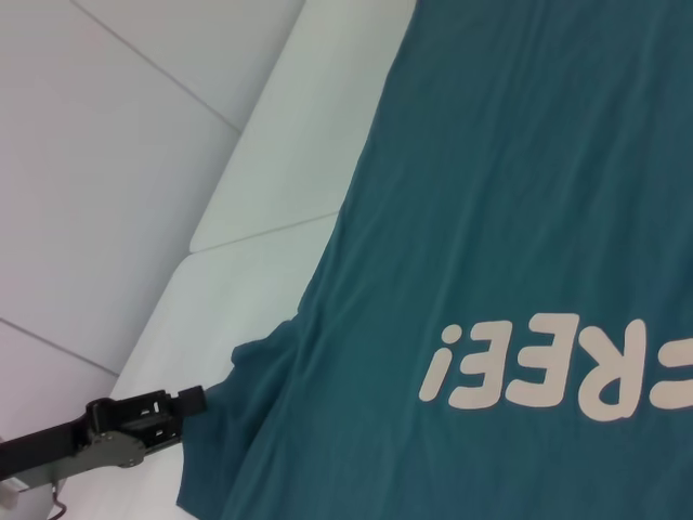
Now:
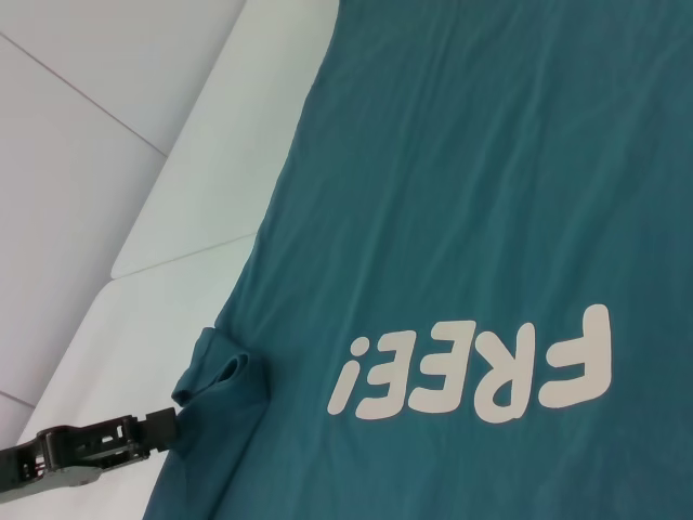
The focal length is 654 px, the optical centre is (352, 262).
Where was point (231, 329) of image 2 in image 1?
[312, 310]
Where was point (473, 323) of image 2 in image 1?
[576, 317]
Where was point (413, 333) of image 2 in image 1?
[509, 323]
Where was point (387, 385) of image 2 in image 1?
[481, 375]
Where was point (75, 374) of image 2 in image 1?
[156, 346]
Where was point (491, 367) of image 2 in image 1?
[596, 364]
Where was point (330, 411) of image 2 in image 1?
[422, 397]
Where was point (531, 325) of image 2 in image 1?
[641, 322]
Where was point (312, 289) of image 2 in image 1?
[398, 274]
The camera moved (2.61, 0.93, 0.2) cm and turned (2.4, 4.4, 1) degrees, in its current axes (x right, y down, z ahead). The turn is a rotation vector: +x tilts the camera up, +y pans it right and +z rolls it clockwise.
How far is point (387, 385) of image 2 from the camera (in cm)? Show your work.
Match in image 1: (481, 375)
Lens distortion: small
Corrected for the turn = (481, 375) rotated by (-2.4, -4.4, -1) degrees = (432, 400)
Parallax in x = 432 - 387 = 45 px
Pixels from centre = 432 - 352 = 80 px
Depth = (focal length · move right - pixels from centre · move ahead) / parallax = (654 · 2.61 - 80 · 0.2) / 45 = (1706.94 - 16) / 45 = 1690.94 / 45 = 37.6 cm
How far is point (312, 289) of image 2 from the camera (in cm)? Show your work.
Match in image 1: (398, 274)
Lens distortion: small
Corrected for the turn = (398, 274) rotated by (-2.4, -4.4, -1) degrees = (348, 301)
Parallax in x = 348 - 312 = 36 px
Pixels from centre = 348 - 352 = -4 px
Depth = (focal length · move right - pixels from centre · move ahead) / parallax = (654 · 2.61 - (-4) · 0.2) / 36 = (1706.94 - (-0.8)) / 36 = 1707.74 / 36 = 47.4 cm
